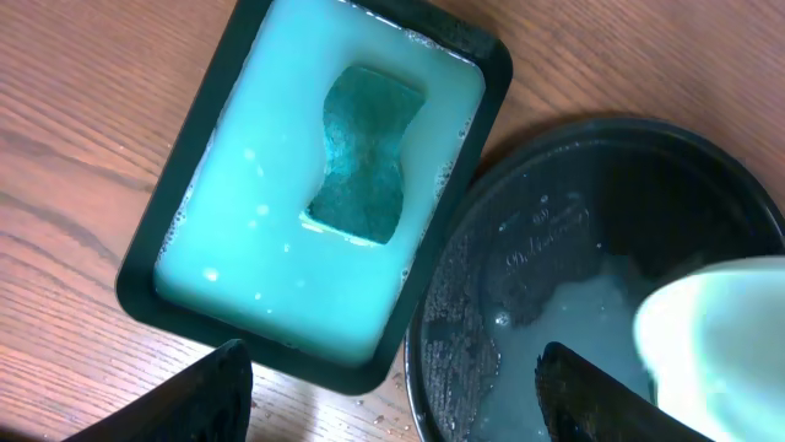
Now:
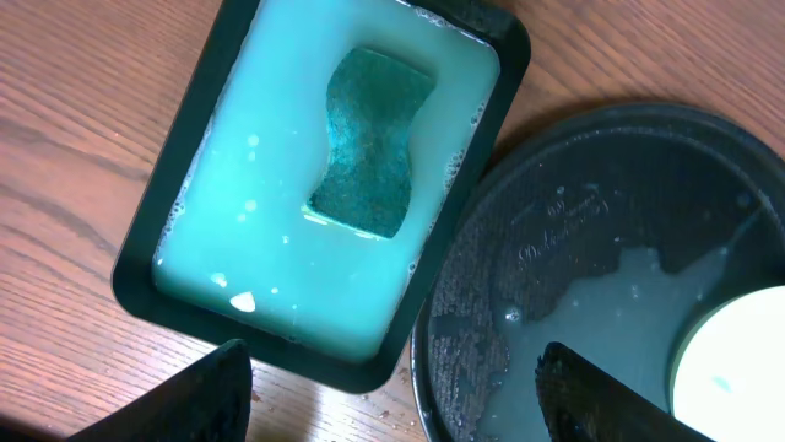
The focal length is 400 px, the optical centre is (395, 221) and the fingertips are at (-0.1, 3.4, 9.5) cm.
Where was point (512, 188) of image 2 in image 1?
[498, 197]
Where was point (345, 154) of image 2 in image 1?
[340, 164]
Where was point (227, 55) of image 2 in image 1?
[230, 73]
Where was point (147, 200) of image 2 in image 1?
[151, 209]
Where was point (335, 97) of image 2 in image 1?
[331, 112]
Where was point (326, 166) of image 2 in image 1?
[323, 176]
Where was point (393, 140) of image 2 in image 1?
[385, 152]
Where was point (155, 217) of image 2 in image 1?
[158, 225]
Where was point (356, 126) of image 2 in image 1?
[351, 139]
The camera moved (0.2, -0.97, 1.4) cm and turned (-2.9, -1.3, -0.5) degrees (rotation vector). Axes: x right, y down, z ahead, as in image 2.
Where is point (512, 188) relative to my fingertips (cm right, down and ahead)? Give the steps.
Match in image 1: (498, 197)
Lens distortion: small
Without the rotation = (498, 197) rotated by (2.9, 1.3, 0.5) degrees = (509, 177)
Shift in y = 177 - 188 = -11 px
Pixels from centre = 177 - 221 = -44 px
Depth = (focal length * move down - pixels from centre * move ahead) / shift = (400 * (-0.97) - (-44) * 1.4) / (-11) = (-388 - (-61.6)) / (-11) = -326.4 / (-11) = 29.7 cm
Right of the camera = (x - centre x) * depth / focal length = (512 - 395) * 29.7 / 400 = 8.7 cm
Down from the camera = (y - centre y) * depth / focal length = (188 - 221) * 29.7 / 400 = -2.5 cm
Offset = (right, down, depth) - fingertips = (8.7, -2.5, 29.7) - (-0.1, 3.4, 9.5) = (8.8, -5.9, 20.2) cm
Would closing now pinch that exact spot? no
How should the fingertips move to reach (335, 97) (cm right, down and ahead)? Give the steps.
Match in image 1: (331, 112)
Lens distortion: small
Without the rotation = (331, 112) rotated by (2.9, 1.3, 0.5) degrees = (340, 90)
Shift in y = 90 - 97 = -7 px, too small to triangulate
Estimated depth ≈ 26.7 cm
Right of the camera = (x - centre x) * depth / focal length = (335 - 395) * 26.7 / 400 = -4.0 cm
Down from the camera = (y - centre y) * depth / focal length = (97 - 221) * 26.7 / 400 = -8.3 cm
Offset = (right, down, depth) - fingertips = (-4.0, -8.3, 26.7) - (-0.1, 3.4, 9.5) = (-3.9, -11.7, 17.2) cm
Would closing now pinch that exact spot? no
